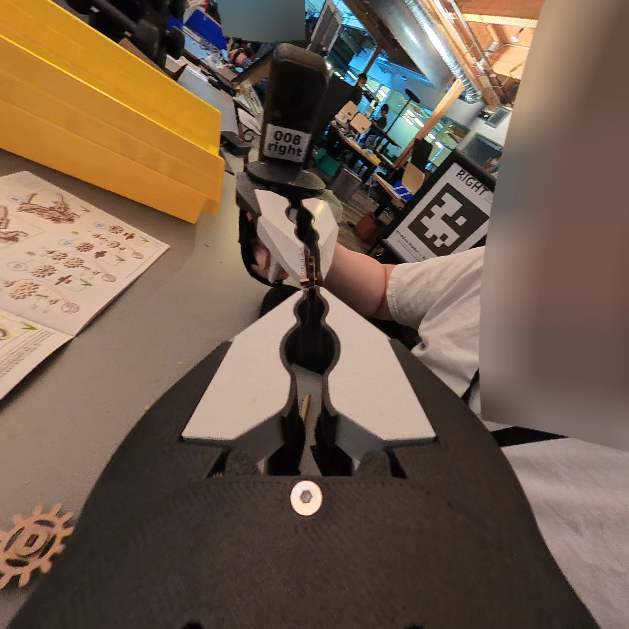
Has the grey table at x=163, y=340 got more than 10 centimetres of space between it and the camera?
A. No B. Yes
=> B
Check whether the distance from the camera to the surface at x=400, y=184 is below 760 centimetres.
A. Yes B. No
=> A
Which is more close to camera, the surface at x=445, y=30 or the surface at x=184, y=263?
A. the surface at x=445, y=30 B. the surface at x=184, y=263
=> B
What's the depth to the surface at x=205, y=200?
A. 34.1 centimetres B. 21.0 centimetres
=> A
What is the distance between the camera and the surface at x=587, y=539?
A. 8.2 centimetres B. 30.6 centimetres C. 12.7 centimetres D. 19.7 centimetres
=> D
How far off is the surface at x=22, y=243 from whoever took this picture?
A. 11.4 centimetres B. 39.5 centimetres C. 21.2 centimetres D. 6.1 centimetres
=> C
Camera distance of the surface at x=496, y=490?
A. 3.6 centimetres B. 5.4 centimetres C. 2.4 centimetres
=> B
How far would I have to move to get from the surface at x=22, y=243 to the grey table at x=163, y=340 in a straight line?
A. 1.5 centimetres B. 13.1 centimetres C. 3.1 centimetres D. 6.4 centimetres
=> B
